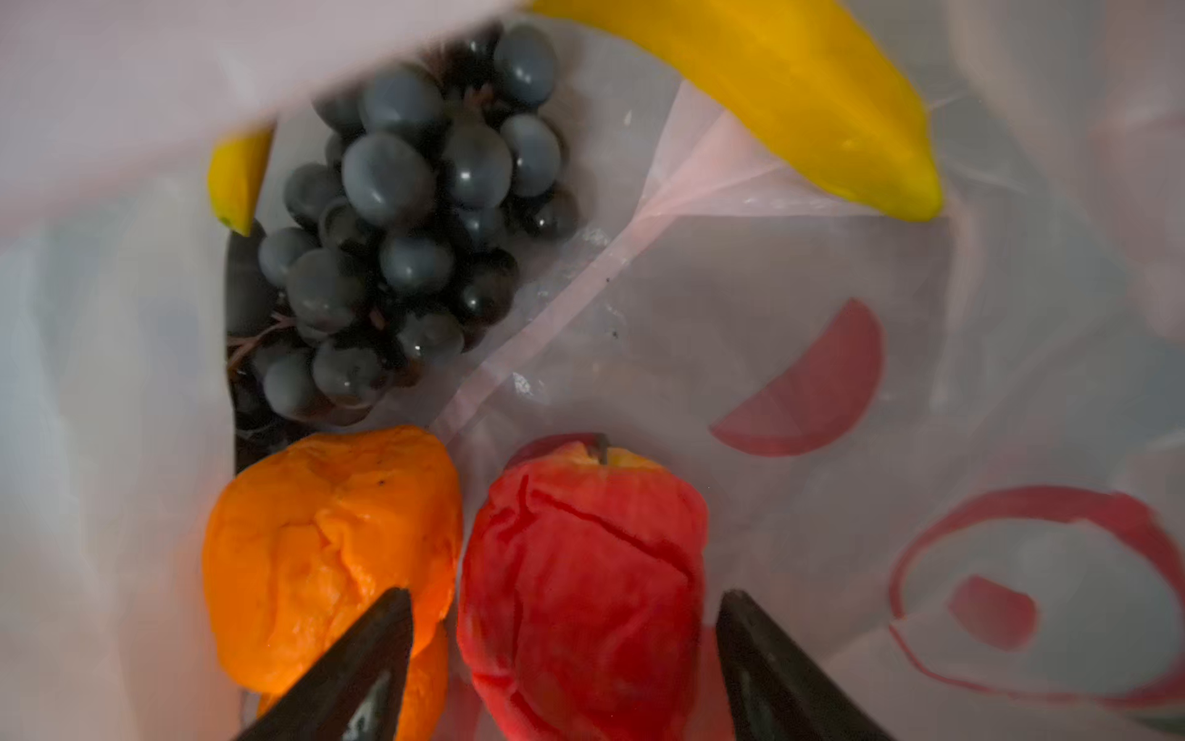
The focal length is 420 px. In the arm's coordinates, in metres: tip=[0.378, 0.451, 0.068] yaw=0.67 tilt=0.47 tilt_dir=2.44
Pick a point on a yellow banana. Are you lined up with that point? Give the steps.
Yellow banana: pixel (802, 97)
Where the gripper would land: (561, 608)
Gap right in the image ≈ 0.059 m
Gap up in the image ≈ 0.114 m
Image right, in the arm's axes = (cos(yaw), sin(yaw)) = (cos(0.67), sin(0.67)) = (0.784, 0.621)
Image up, in the arm's axes = (-sin(yaw), cos(yaw)) = (-0.621, 0.784)
Move = gap right × image right + gap up × image up = 0.059 × (0.784, 0.621) + 0.114 × (-0.621, 0.784) = (-0.025, 0.126) m
Goal = tip + move = (0.378, 0.451) + (-0.025, 0.126) = (0.353, 0.577) m
Length of the move = √((-0.025)² + 0.126²) = 0.128 m
Lined up (within 0.02 m)? 0.128 ≥ 0.02, so no
